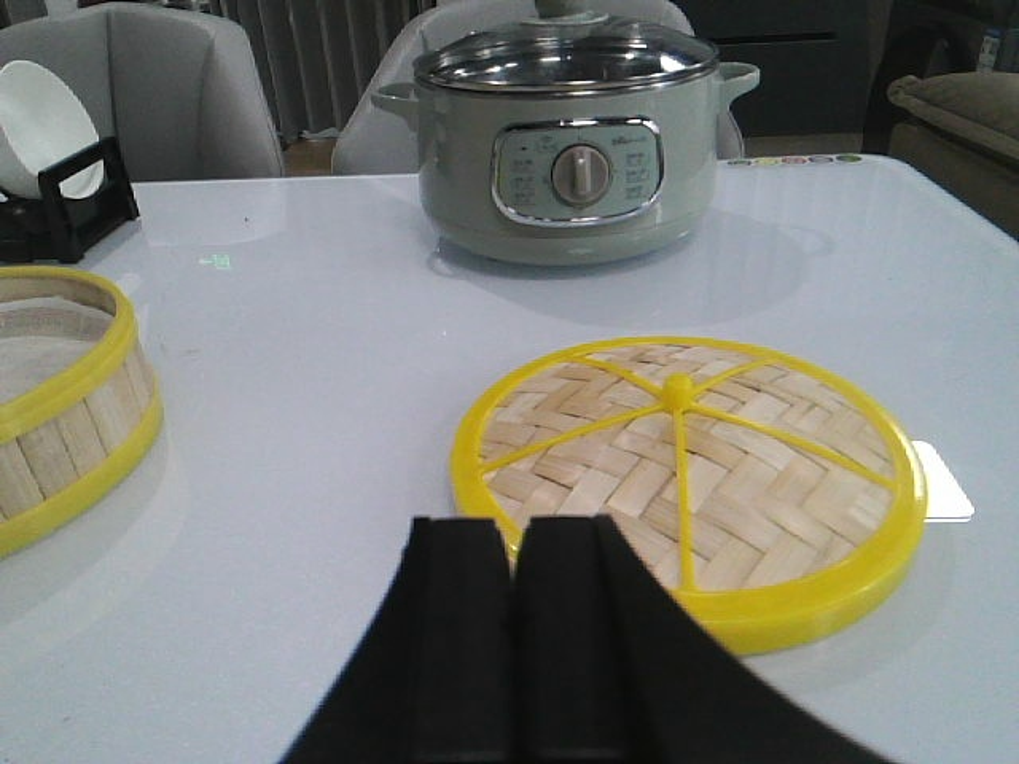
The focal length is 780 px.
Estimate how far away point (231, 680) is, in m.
0.29
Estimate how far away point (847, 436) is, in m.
0.37
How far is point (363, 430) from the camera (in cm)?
43.3
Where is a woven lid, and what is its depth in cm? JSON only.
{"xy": [755, 478], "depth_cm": 33.7}
